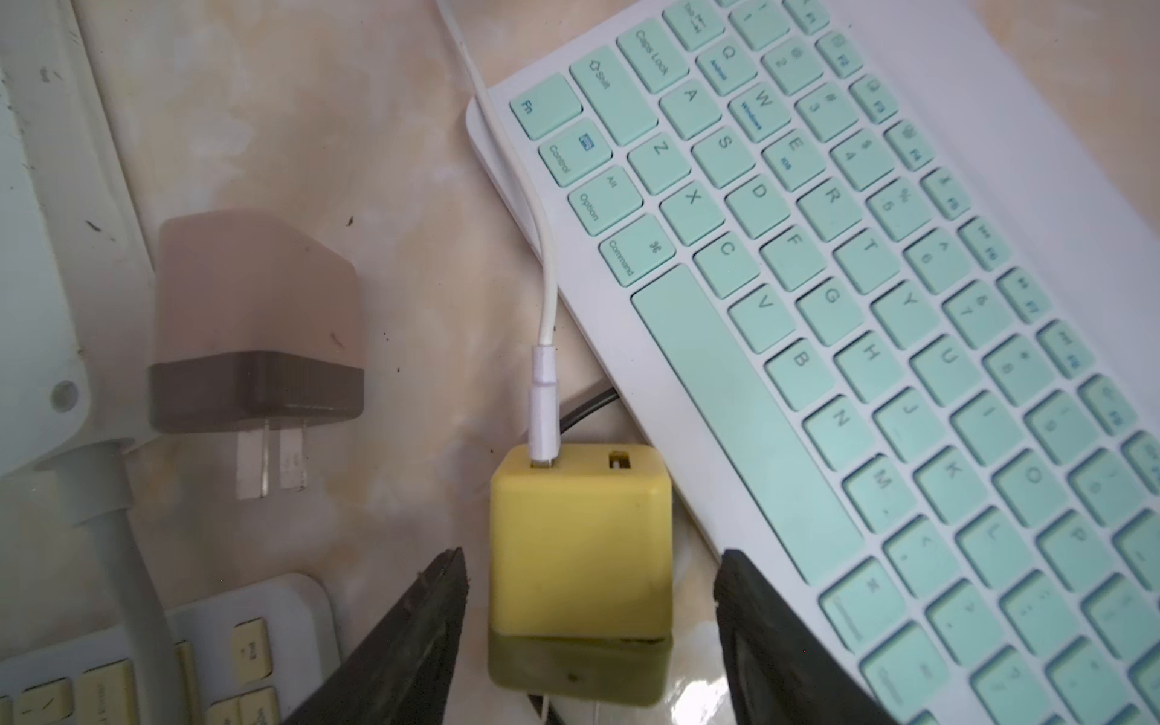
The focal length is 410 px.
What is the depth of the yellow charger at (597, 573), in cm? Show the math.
True span ≈ 4.0 cm
Endpoints: (490, 572), (671, 575)
Span in the image = √((671 - 490)² + (575 - 572)²) = 181 px
Depth = focal length × true span / span in the image = 410 × 4.0 / 181 = 9.1 cm
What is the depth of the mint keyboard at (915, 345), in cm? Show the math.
True span ≈ 10.3 cm
Endpoints: (735, 470), (1032, 265)
Span in the image = √((1032 - 735)² + (470 - 265)²) = 361 px
Depth = focal length × true span / span in the image = 410 × 10.3 / 361 = 11.7 cm
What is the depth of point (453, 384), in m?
0.121
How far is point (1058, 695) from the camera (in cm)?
9.9
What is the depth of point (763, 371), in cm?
11.2
